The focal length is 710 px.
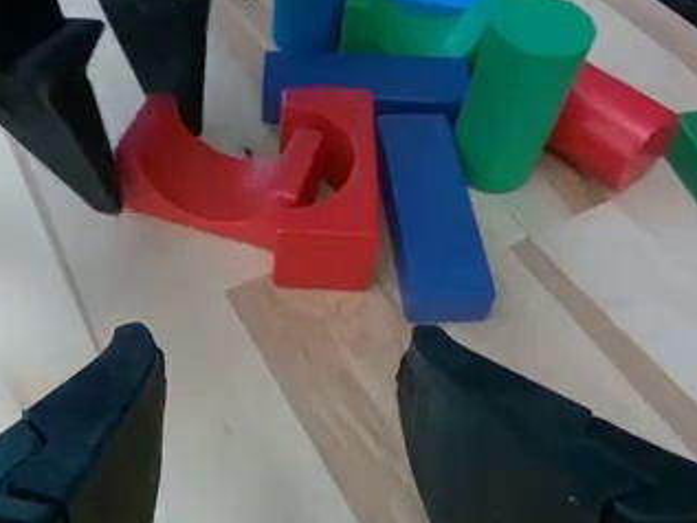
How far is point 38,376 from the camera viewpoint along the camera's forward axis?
19.6 cm

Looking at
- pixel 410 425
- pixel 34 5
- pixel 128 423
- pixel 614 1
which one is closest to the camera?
pixel 128 423

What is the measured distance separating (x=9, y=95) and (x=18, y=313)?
0.229 feet

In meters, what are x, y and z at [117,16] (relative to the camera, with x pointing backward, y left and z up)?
(-0.225, 0.076, 0.082)

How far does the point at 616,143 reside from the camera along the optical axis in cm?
24.7

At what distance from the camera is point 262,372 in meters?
0.207

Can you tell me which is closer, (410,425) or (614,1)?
(410,425)

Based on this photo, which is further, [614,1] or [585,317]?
[614,1]

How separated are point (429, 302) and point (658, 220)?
9.3 centimetres

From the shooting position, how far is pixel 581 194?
0.261 meters

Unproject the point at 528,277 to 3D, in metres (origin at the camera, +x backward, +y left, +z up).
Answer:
(-0.239, -0.055, -0.005)

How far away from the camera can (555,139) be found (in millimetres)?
261

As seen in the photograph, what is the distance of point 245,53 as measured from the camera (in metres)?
0.285

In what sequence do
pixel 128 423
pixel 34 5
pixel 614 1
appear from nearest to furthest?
pixel 128 423 → pixel 34 5 → pixel 614 1

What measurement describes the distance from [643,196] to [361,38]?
0.372ft

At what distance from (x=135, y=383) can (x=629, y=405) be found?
0.173 metres

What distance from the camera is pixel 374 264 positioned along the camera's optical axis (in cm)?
23.3

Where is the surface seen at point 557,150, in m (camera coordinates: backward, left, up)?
(-0.264, -0.071, 0.039)

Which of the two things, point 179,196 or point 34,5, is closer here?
point 34,5

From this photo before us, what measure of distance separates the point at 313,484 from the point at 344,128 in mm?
107

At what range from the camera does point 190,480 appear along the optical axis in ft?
0.612

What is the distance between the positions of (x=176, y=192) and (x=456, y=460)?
0.526ft

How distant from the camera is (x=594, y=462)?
0.231 ft
